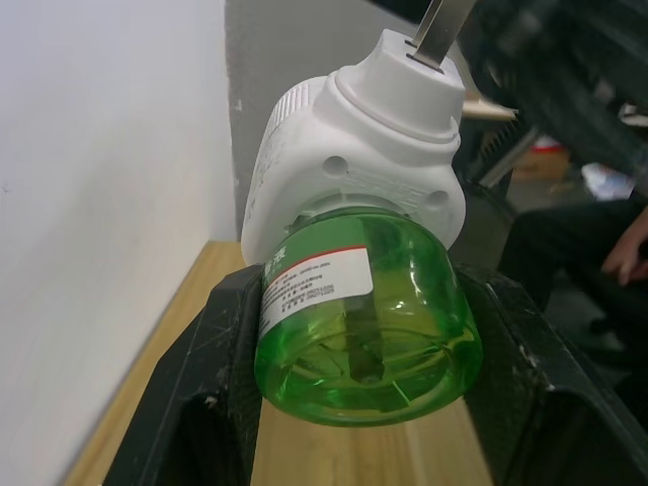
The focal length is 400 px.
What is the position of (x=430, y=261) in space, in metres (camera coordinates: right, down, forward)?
(0.019, 0.004, 0.074)

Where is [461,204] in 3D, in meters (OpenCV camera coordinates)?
(0.032, -0.009, 0.095)

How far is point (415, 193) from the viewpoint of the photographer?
8.9 centimetres

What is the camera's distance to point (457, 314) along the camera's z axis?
0.07m

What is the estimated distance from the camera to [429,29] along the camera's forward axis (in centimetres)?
8.4

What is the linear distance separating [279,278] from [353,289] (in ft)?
0.05

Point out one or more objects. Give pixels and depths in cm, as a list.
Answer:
- metal prong (437, 25): 8.3 cm

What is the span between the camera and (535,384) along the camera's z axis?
58 millimetres

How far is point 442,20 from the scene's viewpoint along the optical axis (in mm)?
83

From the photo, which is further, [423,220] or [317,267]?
[423,220]

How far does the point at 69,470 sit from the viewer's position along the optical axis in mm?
268

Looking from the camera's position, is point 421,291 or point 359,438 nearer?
point 421,291

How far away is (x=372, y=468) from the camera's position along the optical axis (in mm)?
272

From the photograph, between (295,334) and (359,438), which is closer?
(295,334)

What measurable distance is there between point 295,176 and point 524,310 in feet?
0.17

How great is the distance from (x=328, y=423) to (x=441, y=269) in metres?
0.04

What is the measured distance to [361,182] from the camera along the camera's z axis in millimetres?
86
